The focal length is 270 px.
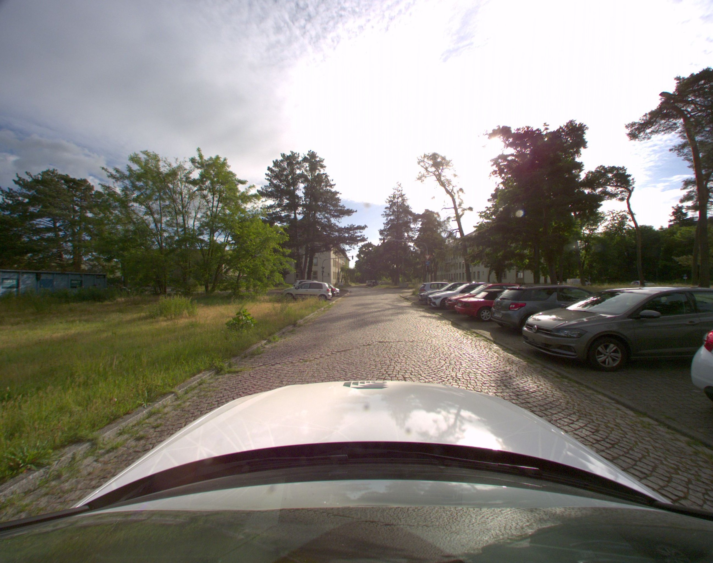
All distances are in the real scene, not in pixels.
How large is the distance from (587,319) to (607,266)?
10052cm

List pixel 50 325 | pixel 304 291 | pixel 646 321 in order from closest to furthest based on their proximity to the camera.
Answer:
pixel 646 321 → pixel 50 325 → pixel 304 291

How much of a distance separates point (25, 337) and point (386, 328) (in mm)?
9669

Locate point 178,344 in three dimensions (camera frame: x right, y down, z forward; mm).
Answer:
(-3890, 1368, 5687)

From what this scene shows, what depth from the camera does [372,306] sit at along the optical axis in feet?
53.8

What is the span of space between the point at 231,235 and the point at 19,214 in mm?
44152

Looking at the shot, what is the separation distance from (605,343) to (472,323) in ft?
17.4

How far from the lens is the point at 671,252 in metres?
77.7

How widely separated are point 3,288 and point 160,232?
7.98m

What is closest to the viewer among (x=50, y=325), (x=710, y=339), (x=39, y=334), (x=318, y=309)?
(x=710, y=339)

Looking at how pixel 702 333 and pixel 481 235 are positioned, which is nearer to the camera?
pixel 702 333

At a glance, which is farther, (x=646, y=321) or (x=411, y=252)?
(x=411, y=252)

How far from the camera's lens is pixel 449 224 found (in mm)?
39520

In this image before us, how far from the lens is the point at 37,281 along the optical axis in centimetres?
1408

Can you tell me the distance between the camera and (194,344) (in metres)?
5.47

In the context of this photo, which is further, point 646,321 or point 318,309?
point 318,309

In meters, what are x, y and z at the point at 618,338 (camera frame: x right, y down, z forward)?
(4.74, 1.07, 4.92)

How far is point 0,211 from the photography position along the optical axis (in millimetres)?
34254

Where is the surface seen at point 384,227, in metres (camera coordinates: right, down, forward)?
(5.79, -12.75, 66.17)

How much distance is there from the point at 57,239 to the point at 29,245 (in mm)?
2835

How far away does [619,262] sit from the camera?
77517 mm

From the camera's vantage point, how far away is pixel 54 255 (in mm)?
37950

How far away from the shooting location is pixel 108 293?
15282 millimetres
